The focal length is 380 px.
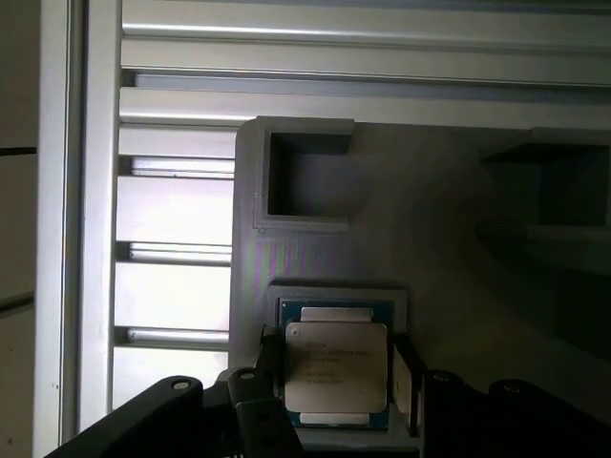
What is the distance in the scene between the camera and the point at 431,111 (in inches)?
6.61

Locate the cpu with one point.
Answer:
(336,366)

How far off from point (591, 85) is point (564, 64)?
0.01m

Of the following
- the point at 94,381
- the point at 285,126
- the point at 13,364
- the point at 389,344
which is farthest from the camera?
the point at 13,364

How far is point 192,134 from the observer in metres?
0.17

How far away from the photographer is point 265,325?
160 mm

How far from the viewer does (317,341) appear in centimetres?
15.5

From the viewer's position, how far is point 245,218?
6.48 inches

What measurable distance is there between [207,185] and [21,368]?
1178mm

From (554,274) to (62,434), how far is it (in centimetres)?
23.7

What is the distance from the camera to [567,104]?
0.554ft

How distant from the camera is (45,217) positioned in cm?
17.1

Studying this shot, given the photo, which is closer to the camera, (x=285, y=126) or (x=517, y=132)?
(x=285, y=126)

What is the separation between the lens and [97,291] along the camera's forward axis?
6.83 inches

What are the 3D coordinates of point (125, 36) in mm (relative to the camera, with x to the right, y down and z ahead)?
(-82, -90, 170)

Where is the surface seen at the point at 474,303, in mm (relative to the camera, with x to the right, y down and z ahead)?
(74, 31, 166)

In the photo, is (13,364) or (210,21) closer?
(210,21)

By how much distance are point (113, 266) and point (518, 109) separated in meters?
0.20
